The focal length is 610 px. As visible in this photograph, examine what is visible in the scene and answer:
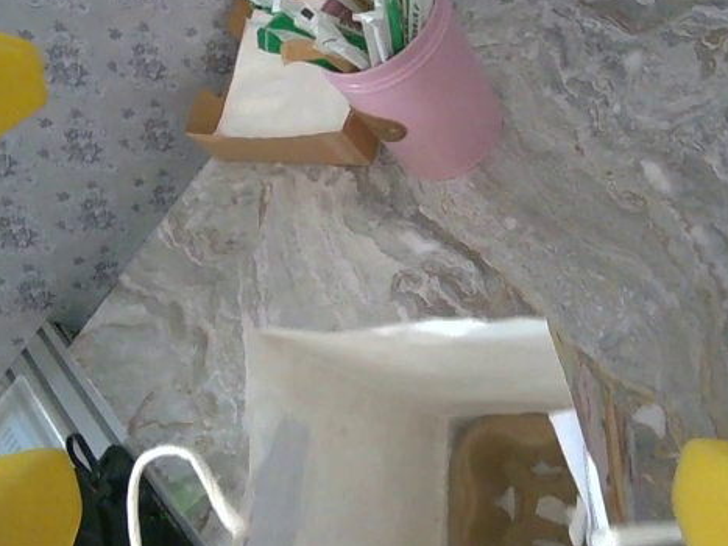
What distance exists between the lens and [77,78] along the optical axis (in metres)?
0.615

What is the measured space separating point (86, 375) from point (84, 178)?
0.707 ft

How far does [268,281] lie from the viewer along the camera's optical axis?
1.935 feet

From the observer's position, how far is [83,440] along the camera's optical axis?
23.84 inches

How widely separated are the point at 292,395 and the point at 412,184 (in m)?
0.348

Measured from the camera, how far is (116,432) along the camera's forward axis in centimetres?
61.0

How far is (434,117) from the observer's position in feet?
1.519

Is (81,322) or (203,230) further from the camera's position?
(81,322)

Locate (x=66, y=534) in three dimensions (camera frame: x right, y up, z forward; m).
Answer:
(-0.045, -0.040, 0.094)

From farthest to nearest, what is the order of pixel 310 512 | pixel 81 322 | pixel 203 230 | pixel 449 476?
pixel 81 322 > pixel 203 230 > pixel 449 476 > pixel 310 512

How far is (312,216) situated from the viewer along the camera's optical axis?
1.949 ft

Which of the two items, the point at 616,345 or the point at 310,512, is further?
the point at 616,345

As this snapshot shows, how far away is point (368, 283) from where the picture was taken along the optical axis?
537mm

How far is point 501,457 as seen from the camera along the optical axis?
40.9cm

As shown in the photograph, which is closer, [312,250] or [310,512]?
[310,512]

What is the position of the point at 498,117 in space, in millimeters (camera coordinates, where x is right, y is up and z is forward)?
(116, 135, 520)

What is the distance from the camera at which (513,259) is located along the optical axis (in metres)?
0.482

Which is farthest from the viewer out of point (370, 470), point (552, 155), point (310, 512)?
point (552, 155)

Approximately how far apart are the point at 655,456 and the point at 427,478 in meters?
0.148

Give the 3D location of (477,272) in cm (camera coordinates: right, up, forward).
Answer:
(9.2, 0.1, 49.3)

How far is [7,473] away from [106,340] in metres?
0.629

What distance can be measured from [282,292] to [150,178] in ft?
0.892

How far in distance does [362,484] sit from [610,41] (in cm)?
42.6
